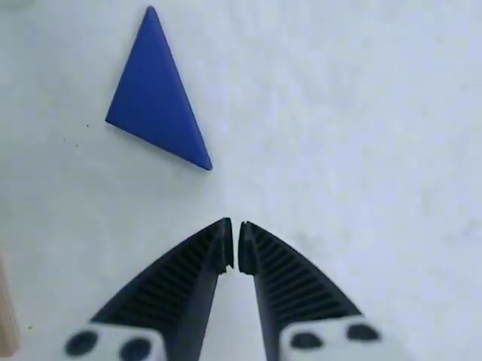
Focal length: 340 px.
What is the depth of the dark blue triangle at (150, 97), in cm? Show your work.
Real size ≈ 3.3 cm
Edges: (107, 114), (183, 86)
Apparent size = √((183 - 107)² + (114 - 86)²) = 81 px
Distance = focal length × real size / apparent size = 340 × 3.3 / 81 = 13.9 cm
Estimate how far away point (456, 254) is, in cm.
15.4
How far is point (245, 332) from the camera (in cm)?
17.0
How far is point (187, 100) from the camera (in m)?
0.136
